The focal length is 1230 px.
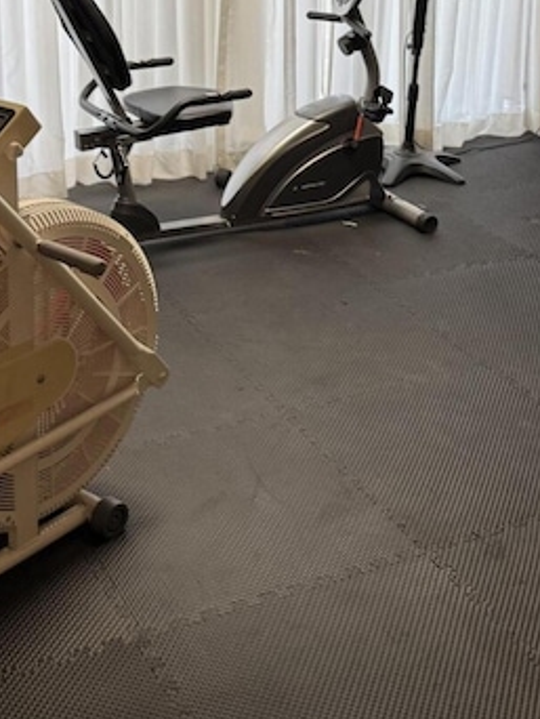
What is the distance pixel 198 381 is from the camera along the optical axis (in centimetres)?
322

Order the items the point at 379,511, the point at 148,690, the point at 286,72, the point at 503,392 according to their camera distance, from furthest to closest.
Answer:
the point at 286,72 → the point at 503,392 → the point at 379,511 → the point at 148,690

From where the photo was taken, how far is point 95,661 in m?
2.30

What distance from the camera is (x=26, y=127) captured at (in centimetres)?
222

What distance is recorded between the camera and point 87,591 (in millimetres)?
2461

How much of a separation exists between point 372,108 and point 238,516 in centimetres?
198

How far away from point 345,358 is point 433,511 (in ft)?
2.39

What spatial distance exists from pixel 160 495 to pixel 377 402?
653 millimetres

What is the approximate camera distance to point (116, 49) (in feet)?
11.5

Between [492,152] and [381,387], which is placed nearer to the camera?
[381,387]

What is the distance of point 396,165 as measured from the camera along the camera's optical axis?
179 inches

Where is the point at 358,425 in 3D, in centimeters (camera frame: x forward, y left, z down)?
(302, -22, 15)

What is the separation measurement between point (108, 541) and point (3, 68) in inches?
81.4

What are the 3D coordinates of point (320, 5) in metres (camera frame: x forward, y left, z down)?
(4.52, -0.19, -1.34)

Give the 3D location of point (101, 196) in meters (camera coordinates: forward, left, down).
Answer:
(4.30, 0.59, -0.57)

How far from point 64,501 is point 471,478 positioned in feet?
2.98

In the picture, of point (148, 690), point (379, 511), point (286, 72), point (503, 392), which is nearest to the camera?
point (148, 690)

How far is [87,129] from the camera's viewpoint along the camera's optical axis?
4256 millimetres

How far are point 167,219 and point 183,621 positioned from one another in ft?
6.61

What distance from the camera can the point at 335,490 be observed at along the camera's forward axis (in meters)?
2.78

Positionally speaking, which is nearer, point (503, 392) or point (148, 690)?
point (148, 690)

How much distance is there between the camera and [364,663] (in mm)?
2293

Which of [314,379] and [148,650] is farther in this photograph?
[314,379]
